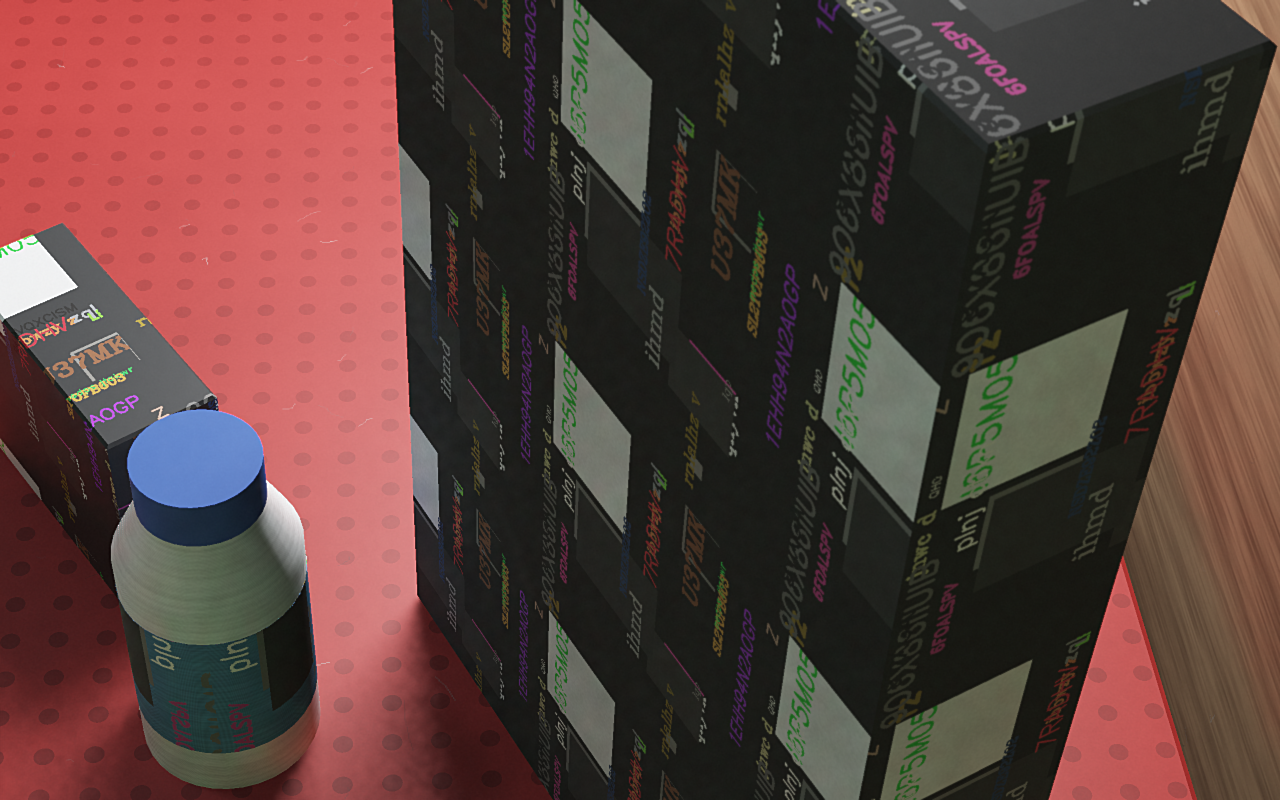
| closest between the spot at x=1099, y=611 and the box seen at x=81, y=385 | the spot at x=1099, y=611 |
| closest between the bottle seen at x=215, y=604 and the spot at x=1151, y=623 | the bottle seen at x=215, y=604 |
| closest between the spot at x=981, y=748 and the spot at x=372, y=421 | the spot at x=981, y=748 |
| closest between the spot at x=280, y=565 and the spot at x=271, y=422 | the spot at x=280, y=565 |
